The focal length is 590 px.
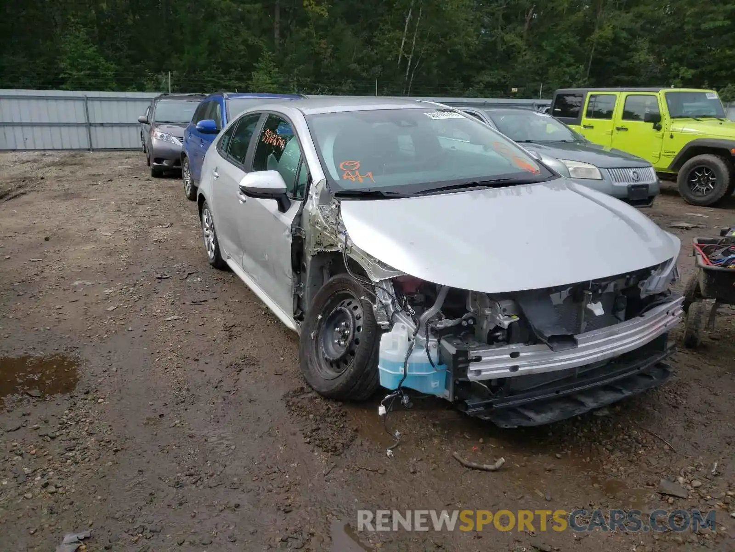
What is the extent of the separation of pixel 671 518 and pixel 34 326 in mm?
4732

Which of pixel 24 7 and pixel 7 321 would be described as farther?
pixel 24 7

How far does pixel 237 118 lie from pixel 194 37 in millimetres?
23362

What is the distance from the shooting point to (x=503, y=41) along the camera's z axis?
32.4 meters

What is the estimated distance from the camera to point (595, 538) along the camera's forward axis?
8.44 feet

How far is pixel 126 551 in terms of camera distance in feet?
8.31

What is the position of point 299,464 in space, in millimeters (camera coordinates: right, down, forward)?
(-353, 981, 3100)

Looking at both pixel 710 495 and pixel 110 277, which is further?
pixel 110 277

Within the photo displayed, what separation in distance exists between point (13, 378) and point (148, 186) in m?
8.21

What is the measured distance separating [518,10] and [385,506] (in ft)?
119

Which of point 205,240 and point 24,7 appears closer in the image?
point 205,240

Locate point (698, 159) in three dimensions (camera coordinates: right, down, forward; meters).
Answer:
(5.56, -1.96, 10.00)

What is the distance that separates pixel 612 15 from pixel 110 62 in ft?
87.5

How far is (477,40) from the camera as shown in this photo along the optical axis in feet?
105

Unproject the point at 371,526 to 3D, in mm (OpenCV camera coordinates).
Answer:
(18, 1129, 2682)

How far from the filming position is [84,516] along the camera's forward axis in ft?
8.98

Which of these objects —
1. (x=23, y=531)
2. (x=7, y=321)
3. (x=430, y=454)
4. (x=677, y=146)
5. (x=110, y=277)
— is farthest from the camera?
(x=677, y=146)

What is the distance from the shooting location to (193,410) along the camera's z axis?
12.0ft

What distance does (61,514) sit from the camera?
108 inches

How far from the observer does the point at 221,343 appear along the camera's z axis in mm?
4602

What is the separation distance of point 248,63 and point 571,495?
26.6m

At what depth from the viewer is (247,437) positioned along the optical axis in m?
3.34

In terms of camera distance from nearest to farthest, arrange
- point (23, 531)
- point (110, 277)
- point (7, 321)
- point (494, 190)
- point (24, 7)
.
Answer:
point (23, 531)
point (494, 190)
point (7, 321)
point (110, 277)
point (24, 7)
